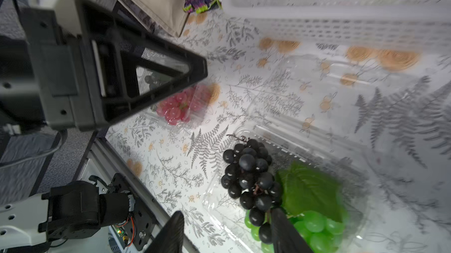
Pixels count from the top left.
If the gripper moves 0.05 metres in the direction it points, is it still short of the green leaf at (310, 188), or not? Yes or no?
yes
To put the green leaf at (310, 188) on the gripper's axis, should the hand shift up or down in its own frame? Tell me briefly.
Go down.
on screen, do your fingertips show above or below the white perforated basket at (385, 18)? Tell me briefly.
In the camera image, the fingertips are below the white perforated basket at (385, 18).
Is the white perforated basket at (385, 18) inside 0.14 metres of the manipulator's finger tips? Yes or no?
no
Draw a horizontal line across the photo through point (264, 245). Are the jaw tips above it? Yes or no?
Yes.
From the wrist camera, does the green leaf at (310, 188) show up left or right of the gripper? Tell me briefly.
My answer: right.
